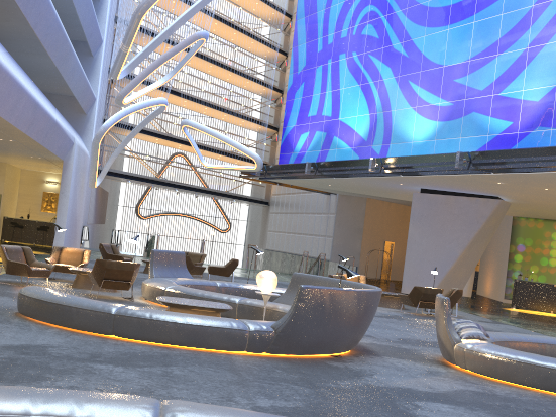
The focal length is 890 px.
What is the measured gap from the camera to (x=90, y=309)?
37.7ft

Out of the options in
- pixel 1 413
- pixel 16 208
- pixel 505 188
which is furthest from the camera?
pixel 16 208

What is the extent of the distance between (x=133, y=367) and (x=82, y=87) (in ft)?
84.7

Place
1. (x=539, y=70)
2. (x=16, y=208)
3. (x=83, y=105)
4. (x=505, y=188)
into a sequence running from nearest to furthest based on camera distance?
(x=539, y=70)
(x=505, y=188)
(x=83, y=105)
(x=16, y=208)

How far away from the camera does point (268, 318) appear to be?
15298 millimetres

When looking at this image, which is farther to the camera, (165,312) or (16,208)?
(16,208)

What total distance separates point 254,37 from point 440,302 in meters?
46.2

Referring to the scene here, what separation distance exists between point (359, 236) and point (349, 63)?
42.0 feet

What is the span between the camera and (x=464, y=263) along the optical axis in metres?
34.5

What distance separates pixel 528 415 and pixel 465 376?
2.63 metres

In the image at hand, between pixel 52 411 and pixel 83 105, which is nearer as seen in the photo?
pixel 52 411

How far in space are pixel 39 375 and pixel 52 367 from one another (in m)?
0.52

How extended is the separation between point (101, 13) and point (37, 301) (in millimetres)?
29292

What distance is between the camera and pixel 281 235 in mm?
57692

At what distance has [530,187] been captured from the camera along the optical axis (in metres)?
29.8

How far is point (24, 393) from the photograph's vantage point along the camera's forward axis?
5.34 metres

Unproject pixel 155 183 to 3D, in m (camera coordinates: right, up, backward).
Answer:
(-6.72, 1.39, -48.90)

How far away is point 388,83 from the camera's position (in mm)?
34555

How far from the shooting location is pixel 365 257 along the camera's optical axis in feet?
158

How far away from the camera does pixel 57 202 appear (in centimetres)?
4297

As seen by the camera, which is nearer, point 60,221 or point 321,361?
point 321,361

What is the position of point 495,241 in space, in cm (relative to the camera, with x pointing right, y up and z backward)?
(984, -153, -4186)

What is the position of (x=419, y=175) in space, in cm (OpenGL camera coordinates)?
(469, 111, -3061)
